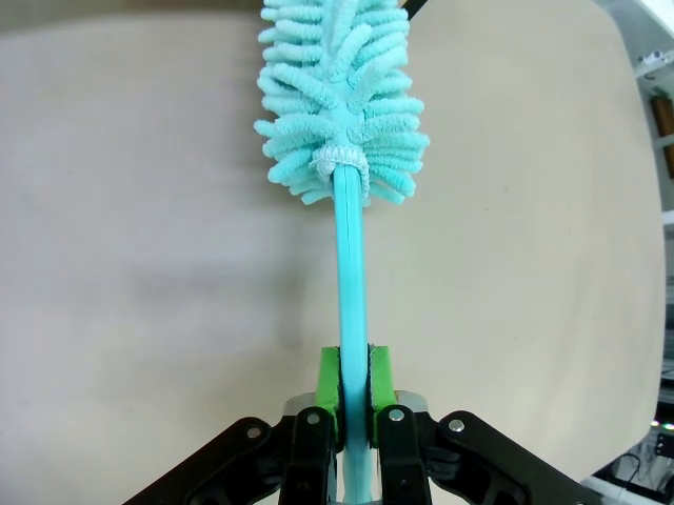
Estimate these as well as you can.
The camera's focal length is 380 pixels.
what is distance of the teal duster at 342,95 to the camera About 13.2 centimeters
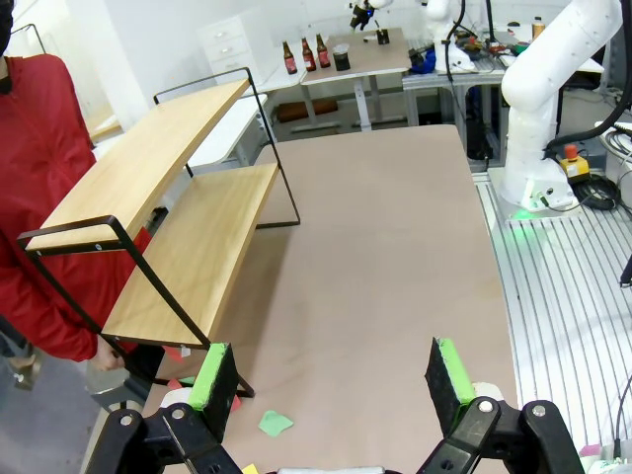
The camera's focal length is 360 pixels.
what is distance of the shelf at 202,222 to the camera About 59.8 centimeters
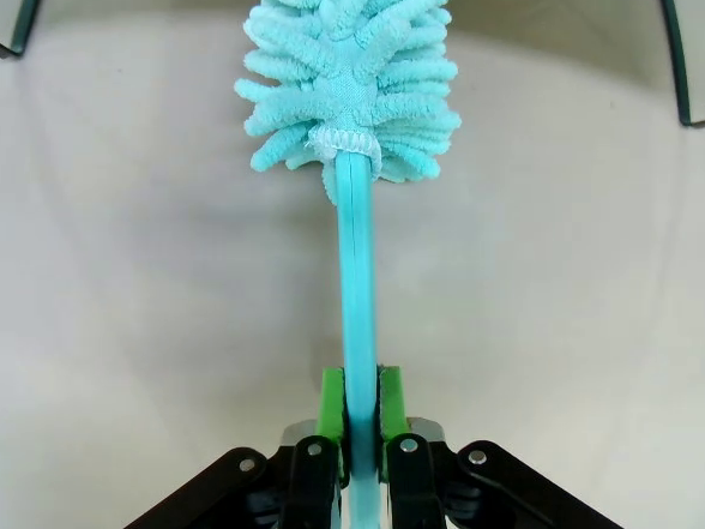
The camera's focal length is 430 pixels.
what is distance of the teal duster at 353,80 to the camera About 12.5 centimeters
